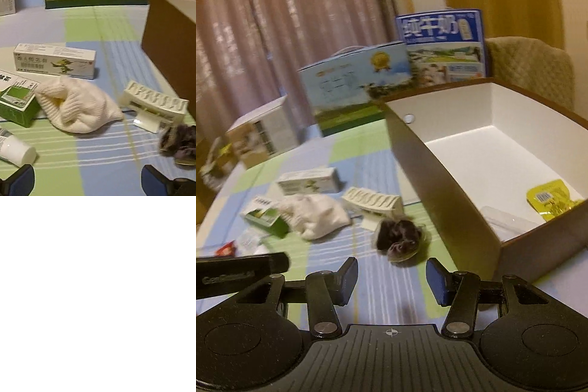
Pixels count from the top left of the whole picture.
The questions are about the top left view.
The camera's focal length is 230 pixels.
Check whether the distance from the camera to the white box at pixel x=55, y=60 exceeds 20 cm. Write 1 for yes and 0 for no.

1

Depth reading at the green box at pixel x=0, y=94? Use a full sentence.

The green box at pixel x=0, y=94 has a depth from the camera of 27.9 cm.

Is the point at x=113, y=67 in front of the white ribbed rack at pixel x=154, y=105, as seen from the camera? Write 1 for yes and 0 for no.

0

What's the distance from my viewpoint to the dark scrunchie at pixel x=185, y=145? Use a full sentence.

The camera sees the dark scrunchie at pixel x=185, y=145 at a depth of 26.5 cm.

